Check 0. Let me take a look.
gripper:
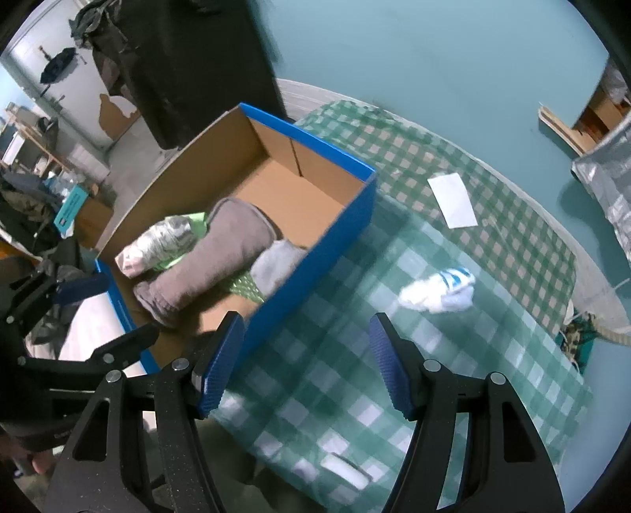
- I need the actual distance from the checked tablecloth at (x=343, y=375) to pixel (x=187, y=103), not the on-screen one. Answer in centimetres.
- 94.7 cm
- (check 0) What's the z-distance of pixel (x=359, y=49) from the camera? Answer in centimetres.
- 55.7 cm
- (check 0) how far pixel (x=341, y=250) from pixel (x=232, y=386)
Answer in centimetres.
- 22.8 cm
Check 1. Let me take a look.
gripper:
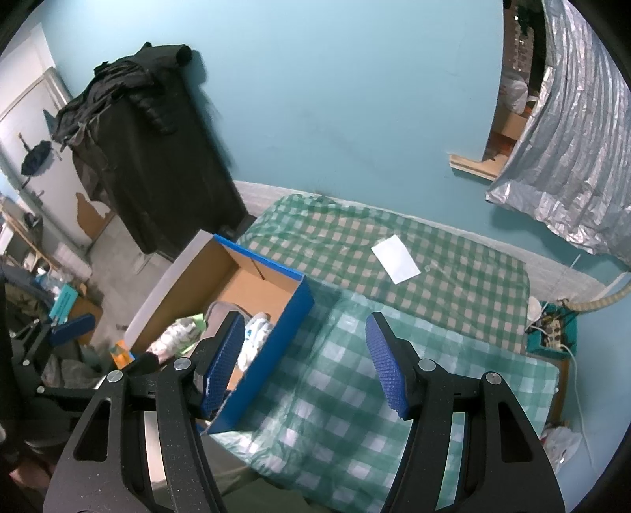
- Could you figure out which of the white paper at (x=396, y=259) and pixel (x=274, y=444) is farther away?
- The white paper at (x=396, y=259)
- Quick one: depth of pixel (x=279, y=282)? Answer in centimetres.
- 48.1 cm
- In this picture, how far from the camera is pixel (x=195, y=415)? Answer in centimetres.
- 6.4 cm
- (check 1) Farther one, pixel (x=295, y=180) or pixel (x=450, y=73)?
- Pixel (x=295, y=180)
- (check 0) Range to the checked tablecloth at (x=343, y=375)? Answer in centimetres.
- 26.4 cm
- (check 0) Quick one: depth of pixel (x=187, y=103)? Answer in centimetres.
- 68.9 cm
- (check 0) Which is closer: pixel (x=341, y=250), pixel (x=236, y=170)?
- Pixel (x=341, y=250)
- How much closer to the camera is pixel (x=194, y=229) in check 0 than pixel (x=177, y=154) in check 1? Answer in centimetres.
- 56.7 cm
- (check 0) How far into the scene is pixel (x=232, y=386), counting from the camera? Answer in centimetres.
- 27.8 cm
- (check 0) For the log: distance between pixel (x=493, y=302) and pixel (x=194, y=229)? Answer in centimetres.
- 42.1 cm
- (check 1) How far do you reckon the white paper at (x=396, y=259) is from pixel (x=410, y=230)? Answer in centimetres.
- 13.5 cm
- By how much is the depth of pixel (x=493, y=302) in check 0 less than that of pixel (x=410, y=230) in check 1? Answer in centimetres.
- 63.8 cm
